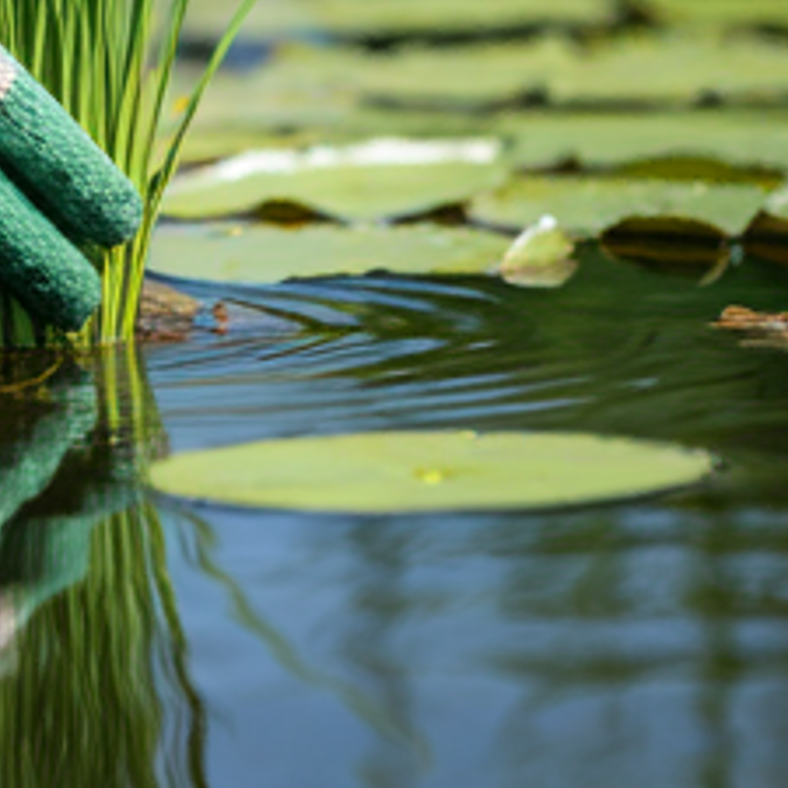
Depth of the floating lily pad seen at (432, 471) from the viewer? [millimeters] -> 1030 mm or so.
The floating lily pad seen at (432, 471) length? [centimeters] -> Around 15.0 cm long.
